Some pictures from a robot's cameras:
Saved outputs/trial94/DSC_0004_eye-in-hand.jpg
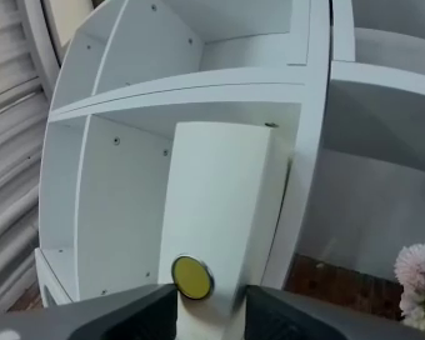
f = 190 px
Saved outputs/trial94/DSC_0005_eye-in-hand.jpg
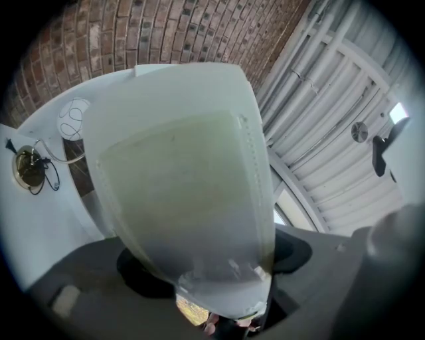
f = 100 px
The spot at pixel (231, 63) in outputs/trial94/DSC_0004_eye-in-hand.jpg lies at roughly 42.7 cm from the camera.
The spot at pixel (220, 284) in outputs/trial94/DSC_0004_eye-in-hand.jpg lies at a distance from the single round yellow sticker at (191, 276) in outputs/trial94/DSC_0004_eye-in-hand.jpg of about 1.7 cm.
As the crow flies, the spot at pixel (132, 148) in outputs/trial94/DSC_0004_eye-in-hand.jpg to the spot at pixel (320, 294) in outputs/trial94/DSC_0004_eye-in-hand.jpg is 81.1 cm.
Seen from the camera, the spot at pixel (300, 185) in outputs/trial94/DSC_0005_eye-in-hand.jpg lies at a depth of 130.4 cm.
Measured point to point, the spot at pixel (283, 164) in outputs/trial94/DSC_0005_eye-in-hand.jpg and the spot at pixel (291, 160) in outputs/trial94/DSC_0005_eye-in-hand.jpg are 14.5 cm apart.
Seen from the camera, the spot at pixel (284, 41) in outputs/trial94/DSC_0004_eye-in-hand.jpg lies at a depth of 37.0 cm.
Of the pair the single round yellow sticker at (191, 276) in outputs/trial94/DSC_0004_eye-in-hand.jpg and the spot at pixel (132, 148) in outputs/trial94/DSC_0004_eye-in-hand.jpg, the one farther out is the spot at pixel (132, 148) in outputs/trial94/DSC_0004_eye-in-hand.jpg.
